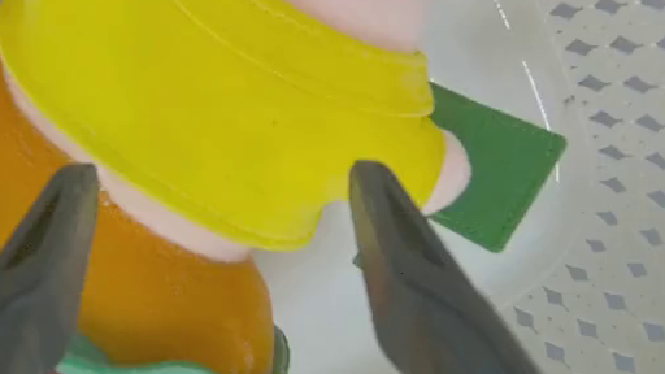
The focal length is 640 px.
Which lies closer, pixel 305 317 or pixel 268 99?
pixel 268 99

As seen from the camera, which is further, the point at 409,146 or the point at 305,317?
the point at 305,317

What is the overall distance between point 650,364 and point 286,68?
13.5 cm

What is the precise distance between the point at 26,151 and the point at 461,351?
0.337 ft

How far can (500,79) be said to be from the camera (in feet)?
0.721

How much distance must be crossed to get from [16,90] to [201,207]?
0.164ft

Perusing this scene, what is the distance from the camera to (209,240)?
14.5 centimetres

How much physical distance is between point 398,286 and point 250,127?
6.6cm

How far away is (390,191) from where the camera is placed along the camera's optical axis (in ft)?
0.314

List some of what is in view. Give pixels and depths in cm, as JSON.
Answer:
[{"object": "plush toy", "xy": [191, 83], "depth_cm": 13.3}]

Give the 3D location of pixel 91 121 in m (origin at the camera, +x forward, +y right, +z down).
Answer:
(0.130, -0.052, -0.014)

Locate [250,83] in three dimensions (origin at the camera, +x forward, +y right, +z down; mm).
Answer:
(136, -18, -22)

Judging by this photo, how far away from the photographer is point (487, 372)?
7.1cm

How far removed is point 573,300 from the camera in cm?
22.2

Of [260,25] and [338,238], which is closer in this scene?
[260,25]

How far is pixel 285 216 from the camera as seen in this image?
146mm

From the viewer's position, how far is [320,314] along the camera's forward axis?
23.4 centimetres

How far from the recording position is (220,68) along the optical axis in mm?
134
